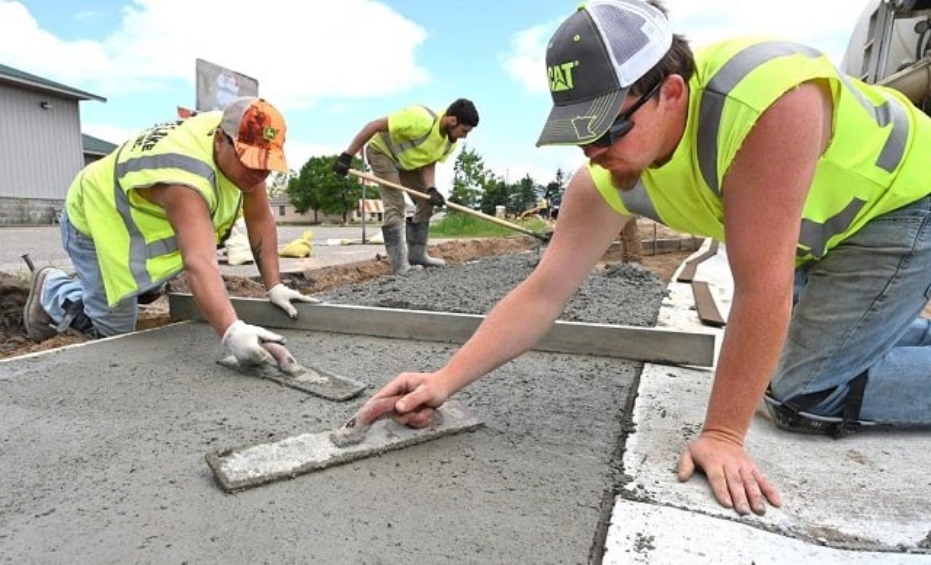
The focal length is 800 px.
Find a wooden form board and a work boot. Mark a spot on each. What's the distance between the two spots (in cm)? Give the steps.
Wooden form board: pixel (466, 325), depth ≈ 203.8 cm
Work boot: pixel (37, 310), depth ≈ 237.8 cm
Offset across the image ≈ 128.2 cm
Depth offset = 237.8 - 203.8 = 34.0 cm
Distance = √(offset across the image² + depth offset²) = √(128.2² + 34.0²) = 132.6 cm
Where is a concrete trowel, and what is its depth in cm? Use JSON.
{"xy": [332, 446], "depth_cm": 128.7}
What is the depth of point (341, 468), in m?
1.250
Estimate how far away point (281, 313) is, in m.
2.241
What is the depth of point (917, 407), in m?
1.380
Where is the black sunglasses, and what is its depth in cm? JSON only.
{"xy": [624, 121], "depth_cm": 111.8}
